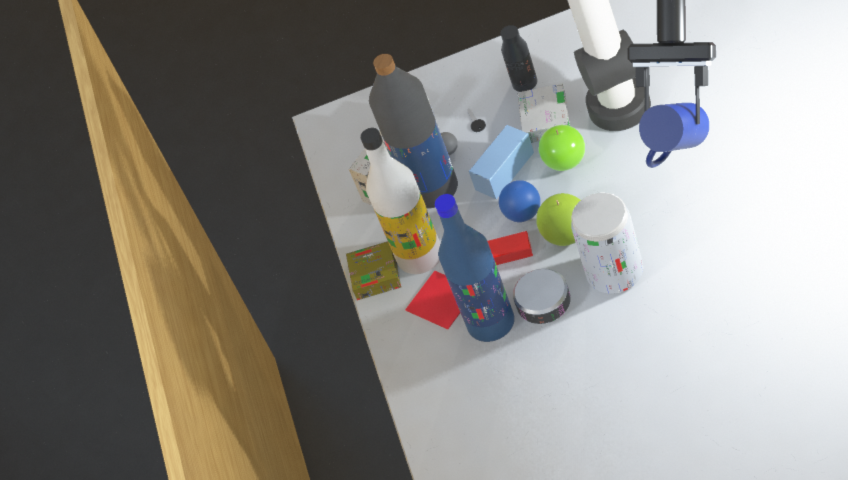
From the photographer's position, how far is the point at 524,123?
311.6 centimetres

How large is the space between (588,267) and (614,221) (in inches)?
4.04

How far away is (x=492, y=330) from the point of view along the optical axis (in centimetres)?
288.4

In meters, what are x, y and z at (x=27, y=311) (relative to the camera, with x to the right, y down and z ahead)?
(-0.839, 0.151, 4.023)

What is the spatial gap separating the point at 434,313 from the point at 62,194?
1504 mm

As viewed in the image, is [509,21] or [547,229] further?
[509,21]

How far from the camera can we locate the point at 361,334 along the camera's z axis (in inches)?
148.43

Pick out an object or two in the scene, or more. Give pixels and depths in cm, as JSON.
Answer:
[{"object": "bottle", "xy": [517, 60], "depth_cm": 313.6}, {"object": "can", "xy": [541, 296], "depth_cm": 289.0}]

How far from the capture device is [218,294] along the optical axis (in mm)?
3315

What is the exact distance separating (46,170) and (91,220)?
0.687ft

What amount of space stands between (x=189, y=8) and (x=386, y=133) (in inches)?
64.21

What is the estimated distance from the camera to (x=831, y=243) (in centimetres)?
286.1

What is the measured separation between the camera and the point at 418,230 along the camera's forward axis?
2943 mm

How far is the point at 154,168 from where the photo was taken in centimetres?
312.9

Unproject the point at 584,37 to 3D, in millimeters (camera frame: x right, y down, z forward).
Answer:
(252, -318, 2983)

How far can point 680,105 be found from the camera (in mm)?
2712

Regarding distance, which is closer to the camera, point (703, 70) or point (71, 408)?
point (703, 70)

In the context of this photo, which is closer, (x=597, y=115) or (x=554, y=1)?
(x=597, y=115)
